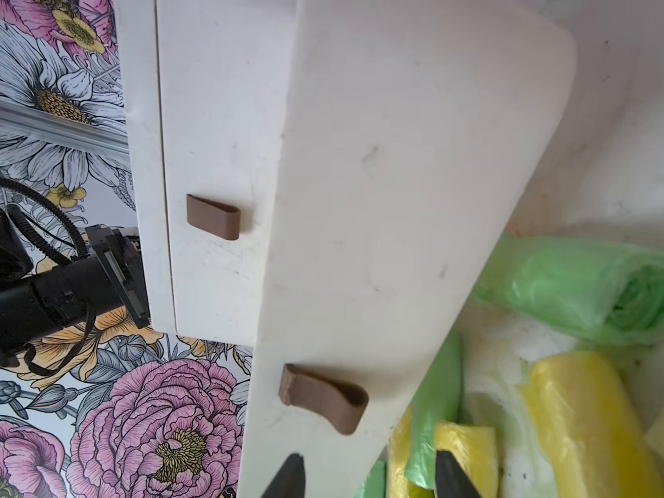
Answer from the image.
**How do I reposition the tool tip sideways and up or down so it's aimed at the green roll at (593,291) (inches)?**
3.0 inches to the right / 1.5 inches up.

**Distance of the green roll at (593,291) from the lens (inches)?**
4.2 inches.

